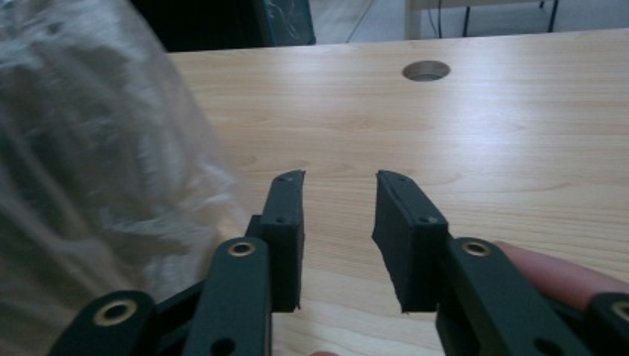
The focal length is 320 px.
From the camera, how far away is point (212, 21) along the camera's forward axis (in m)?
1.274

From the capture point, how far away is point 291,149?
0.954ft

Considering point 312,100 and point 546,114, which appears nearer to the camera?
point 546,114

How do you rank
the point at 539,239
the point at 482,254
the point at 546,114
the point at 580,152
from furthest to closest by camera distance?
1. the point at 546,114
2. the point at 580,152
3. the point at 539,239
4. the point at 482,254

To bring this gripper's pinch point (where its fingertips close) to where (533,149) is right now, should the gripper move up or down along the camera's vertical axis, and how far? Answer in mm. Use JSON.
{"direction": "up", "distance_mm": 28}

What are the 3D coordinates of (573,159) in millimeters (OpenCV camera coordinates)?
(181, -13, 223)

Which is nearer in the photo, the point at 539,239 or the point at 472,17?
the point at 539,239

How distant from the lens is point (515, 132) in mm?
253

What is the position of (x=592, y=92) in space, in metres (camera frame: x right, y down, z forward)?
(0.236, -0.072, 0.271)

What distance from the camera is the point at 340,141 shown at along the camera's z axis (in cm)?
28.5

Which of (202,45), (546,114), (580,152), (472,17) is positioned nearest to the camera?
(580,152)

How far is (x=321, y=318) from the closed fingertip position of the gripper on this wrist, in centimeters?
9.5

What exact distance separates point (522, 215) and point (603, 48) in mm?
250

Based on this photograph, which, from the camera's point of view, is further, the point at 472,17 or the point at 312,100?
the point at 472,17

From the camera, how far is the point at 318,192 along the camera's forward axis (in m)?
0.246

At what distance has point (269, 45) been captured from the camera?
147.6cm

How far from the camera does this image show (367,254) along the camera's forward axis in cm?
19.9

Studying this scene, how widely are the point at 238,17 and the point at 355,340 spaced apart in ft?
4.432

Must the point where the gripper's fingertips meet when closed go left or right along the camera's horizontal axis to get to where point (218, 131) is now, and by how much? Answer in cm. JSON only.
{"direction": "left", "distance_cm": 10.8}

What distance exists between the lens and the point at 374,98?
1.074ft

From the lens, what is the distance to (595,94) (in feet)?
0.882

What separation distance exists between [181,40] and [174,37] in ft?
0.100

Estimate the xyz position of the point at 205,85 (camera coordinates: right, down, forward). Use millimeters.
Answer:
(-143, -122, 425)

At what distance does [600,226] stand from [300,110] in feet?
0.831

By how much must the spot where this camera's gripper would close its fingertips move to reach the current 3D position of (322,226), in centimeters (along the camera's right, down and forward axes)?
(-0.3, 2.7, 11.0)

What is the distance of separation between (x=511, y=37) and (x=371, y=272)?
1.119 ft

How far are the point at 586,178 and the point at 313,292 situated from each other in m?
0.192
